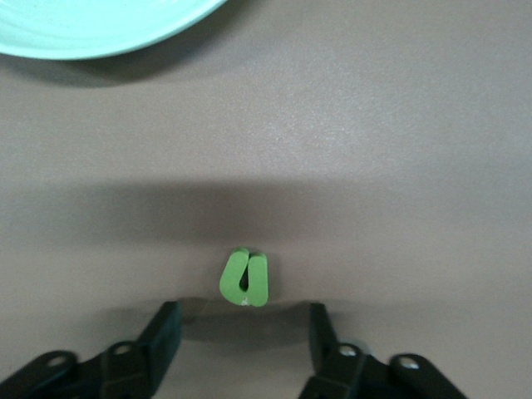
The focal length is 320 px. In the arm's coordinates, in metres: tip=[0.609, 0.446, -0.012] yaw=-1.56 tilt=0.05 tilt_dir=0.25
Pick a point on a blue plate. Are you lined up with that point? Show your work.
Blue plate: at (51, 29)
Going straight down, the gripper lands at: (246, 317)
Offset right in the picture ≈ -0.080 m
Offset up in the picture ≈ 0.136 m
Picture right, in the arm's axes = (cos(yaw), sin(yaw)) = (cos(-1.56), sin(-1.56)) = (0.011, -1.000)
Picture up, in the arm's axes = (-sin(yaw), cos(yaw)) = (1.000, 0.011)
Move = offset right × picture right + offset up × picture up = -0.080 × (0.011, -1.000) + 0.136 × (1.000, 0.011) = (0.135, 0.081) m
New position = tip + move = (0.609, 0.446) + (0.135, 0.081) = (0.744, 0.527) m
Distance to move = √(0.135² + 0.081²) = 0.157 m
Lined up (within 0.02 m)? 0.157 ≥ 0.02, so no
